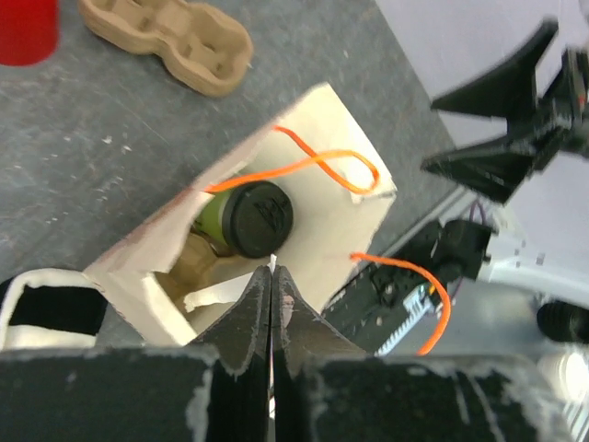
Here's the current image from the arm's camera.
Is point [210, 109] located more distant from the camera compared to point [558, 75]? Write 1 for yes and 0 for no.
1

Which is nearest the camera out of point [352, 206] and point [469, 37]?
Point [352, 206].

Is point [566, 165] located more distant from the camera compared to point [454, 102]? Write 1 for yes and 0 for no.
1

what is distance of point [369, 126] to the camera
72.2 cm.

